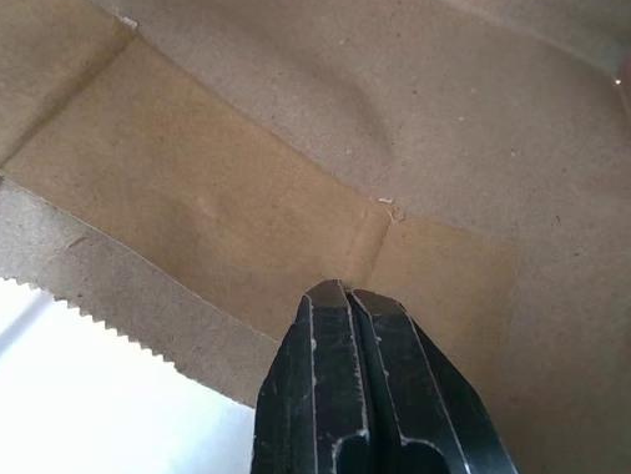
(1) Give the range difference of point 147,40 relative to point 3,230. Use cm. Reply in plain English.
Solution: Depth difference is 2.7 cm.
(2) Depth to point 306,180, please. Use cm. Reply in plain English.
Solution: Depth: 11.9 cm.
(3) Between point 488,242 and point 147,40, what's the distance (cm)? Reply in plain English.
Solution: ~9.9 cm
